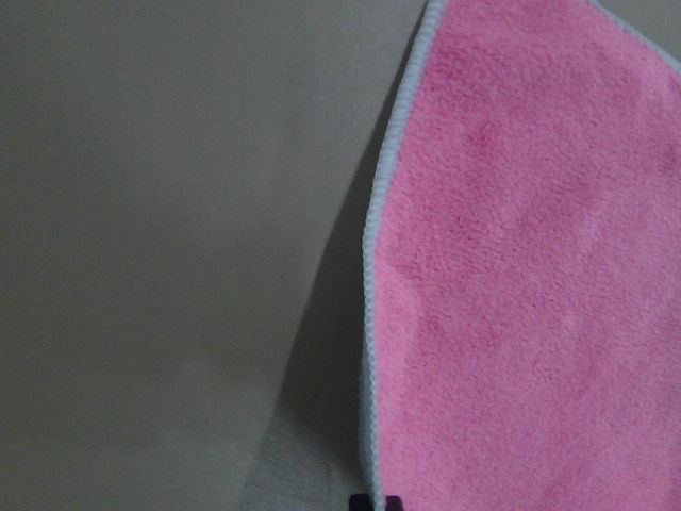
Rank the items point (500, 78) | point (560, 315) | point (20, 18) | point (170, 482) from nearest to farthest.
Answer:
point (20, 18) < point (170, 482) < point (500, 78) < point (560, 315)

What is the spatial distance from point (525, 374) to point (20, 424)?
0.617ft

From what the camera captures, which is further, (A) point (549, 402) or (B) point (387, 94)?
(A) point (549, 402)

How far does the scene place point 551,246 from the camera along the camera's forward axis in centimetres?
21.0

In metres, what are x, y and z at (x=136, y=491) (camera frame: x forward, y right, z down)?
(0.165, -0.068, 0.079)

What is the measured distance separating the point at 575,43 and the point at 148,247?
18.2cm

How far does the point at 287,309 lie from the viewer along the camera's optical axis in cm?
17.6

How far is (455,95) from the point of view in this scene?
18.7 centimetres

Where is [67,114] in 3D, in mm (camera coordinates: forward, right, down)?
(147, -81, -43)

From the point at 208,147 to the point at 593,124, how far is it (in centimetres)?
16.1

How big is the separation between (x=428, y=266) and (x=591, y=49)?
0.369 feet

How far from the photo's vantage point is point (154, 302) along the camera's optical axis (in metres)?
0.161

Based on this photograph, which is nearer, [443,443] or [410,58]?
[410,58]

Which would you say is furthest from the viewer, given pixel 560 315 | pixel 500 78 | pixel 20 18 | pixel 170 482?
pixel 560 315

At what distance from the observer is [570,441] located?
0.225 meters

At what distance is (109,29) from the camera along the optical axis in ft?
0.485

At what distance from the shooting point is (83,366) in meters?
0.156

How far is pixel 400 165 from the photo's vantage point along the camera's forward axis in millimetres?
183

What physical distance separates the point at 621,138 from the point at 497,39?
2.98 inches

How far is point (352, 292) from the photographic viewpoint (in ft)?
0.602

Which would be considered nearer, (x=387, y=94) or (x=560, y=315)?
(x=387, y=94)

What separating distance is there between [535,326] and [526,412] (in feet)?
0.125

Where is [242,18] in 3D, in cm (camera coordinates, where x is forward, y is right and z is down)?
(16.0, -3.2, -7.8)
